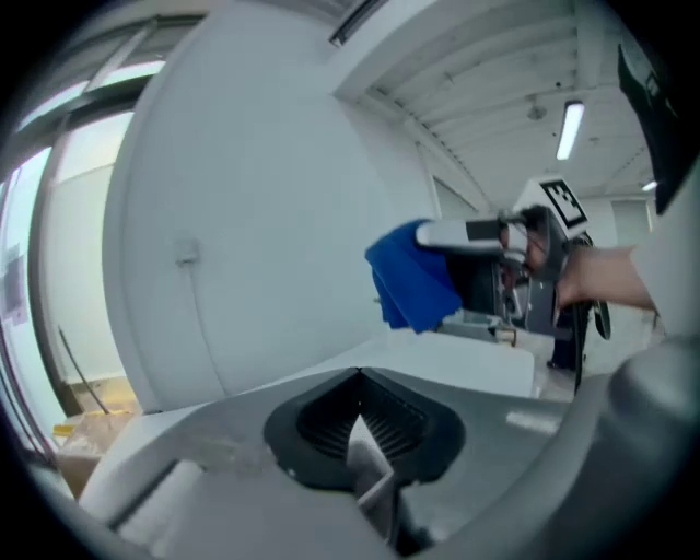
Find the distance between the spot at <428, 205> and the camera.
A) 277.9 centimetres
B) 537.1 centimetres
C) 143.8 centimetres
C
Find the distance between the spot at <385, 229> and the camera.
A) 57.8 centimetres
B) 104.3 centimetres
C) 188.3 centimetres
B
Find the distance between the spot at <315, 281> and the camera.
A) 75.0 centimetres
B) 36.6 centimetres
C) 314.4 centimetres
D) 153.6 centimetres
A
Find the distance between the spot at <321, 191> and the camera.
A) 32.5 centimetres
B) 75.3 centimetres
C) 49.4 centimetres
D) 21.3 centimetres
B
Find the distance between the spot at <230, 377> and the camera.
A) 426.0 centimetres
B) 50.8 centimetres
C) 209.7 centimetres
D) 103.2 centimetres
B
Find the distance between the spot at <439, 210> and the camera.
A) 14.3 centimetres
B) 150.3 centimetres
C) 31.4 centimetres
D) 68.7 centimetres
B
